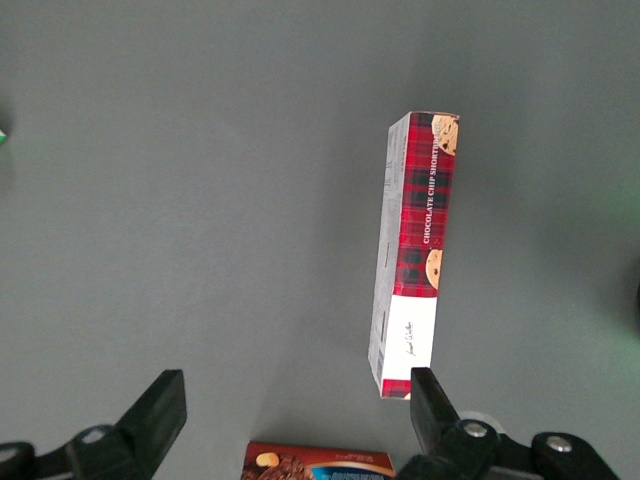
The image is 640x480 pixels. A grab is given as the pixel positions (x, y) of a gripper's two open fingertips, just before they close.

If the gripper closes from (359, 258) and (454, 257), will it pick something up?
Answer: Yes

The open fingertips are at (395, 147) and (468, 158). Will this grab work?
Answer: No

